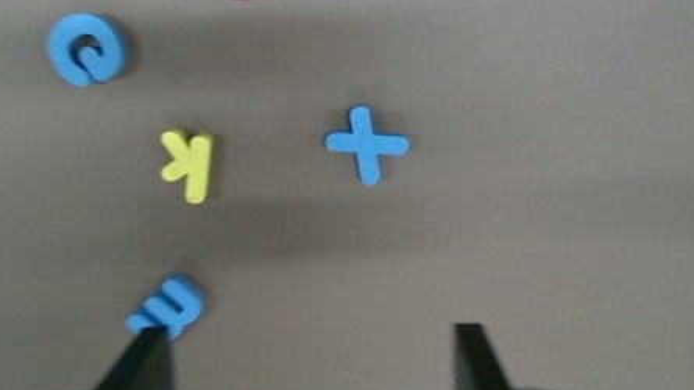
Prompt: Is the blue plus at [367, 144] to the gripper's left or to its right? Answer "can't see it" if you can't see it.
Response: Right.

